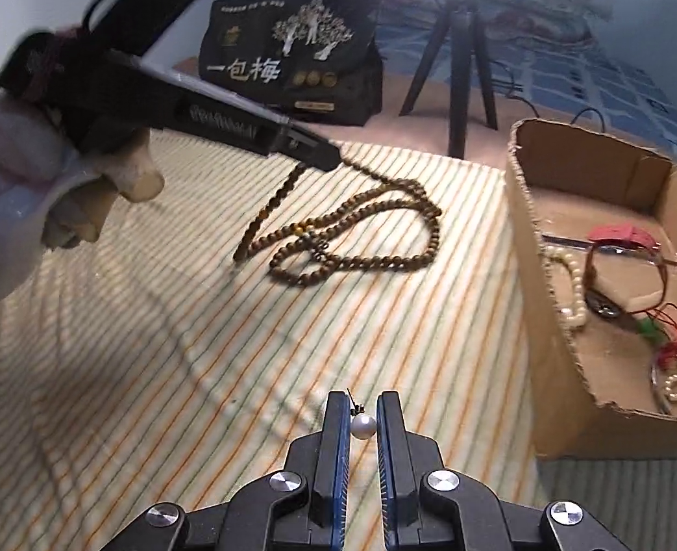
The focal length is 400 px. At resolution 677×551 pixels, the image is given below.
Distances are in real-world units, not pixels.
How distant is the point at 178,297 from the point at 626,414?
0.247 metres

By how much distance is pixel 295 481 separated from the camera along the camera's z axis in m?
0.073

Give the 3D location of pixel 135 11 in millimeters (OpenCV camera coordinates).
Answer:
(-75, -97, 108)

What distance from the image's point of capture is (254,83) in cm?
43.2

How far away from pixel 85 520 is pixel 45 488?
0.036 meters

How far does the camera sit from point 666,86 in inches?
40.40

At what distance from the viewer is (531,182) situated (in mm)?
314

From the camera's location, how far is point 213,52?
44.0cm

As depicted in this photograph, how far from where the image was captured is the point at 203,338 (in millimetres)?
219

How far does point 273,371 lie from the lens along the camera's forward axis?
0.203 meters

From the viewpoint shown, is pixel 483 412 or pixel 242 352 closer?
pixel 483 412

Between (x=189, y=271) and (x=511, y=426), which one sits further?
(x=189, y=271)

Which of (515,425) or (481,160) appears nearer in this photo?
(515,425)

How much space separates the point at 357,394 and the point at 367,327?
4.2 centimetres

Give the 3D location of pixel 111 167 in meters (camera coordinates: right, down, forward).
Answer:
(-0.091, -0.044, 0.138)

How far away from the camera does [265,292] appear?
0.242 m

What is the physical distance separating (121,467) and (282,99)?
0.404m
